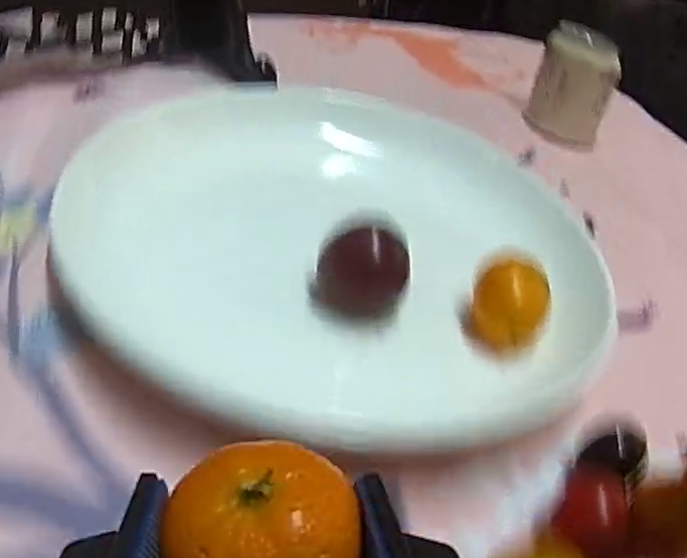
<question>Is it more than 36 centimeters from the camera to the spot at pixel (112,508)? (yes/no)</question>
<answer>no</answer>
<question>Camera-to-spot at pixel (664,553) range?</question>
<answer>17.0 centimeters</answer>
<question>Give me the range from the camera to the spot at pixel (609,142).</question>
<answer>50.5 centimeters</answer>
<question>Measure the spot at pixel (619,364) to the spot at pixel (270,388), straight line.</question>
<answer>17.5 centimeters</answer>
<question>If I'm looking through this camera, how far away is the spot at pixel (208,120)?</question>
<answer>33.4 centimeters</answer>
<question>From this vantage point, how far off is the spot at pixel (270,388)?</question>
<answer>21.9 centimeters</answer>
